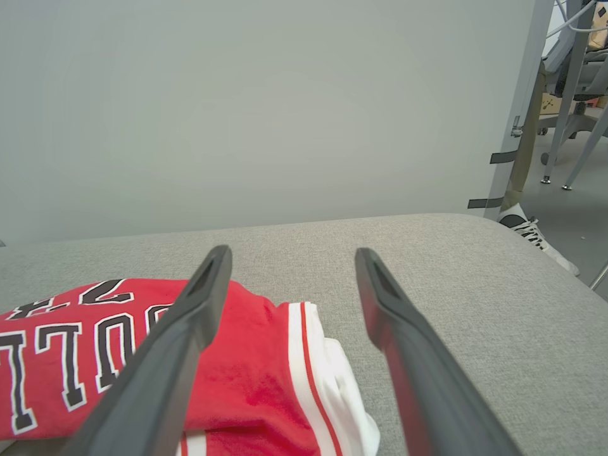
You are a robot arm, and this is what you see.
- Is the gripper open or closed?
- The gripper is open, with a gap between its two fingers.
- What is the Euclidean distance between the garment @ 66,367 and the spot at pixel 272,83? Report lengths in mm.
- 496 mm
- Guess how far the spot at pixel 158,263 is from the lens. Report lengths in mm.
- 368 mm
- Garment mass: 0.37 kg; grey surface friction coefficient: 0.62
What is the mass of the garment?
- The garment's mass is 0.37 kg.
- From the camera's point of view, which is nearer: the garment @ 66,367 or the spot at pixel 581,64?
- the garment @ 66,367
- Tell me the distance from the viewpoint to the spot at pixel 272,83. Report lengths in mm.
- 530 mm
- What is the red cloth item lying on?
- A grey surface
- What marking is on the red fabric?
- It has large white letters or characters with black outlines.
